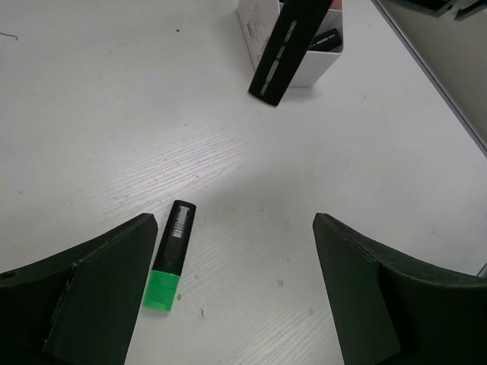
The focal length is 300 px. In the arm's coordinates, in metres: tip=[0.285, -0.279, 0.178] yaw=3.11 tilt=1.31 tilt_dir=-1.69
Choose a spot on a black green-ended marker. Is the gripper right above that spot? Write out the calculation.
Black green-ended marker: pixel (173, 247)
Where the gripper would land: (185, 265)
Error right in the picture ≈ -0.014 m
Error up in the picture ≈ 0.015 m
Picture right, in the arm's axes = (cos(yaw), sin(yaw)) = (cos(3.11), sin(3.11)) = (-1.000, 0.032)
Picture up, in the arm's axes = (-sin(yaw), cos(yaw)) = (-0.032, -1.000)
Move = error right × picture right + error up × picture up = -0.014 × (-1.000, 0.032) + 0.015 × (-0.032, -1.000) = (0.014, -0.015) m
New position = tip + move = (0.285, -0.279) + (0.014, -0.015) = (0.299, -0.294) m
Distance to move = √(0.014² + (-0.015)²) = 0.021 m
Lined up (within 0.02 m)? 0.021 ≥ 0.02, so no
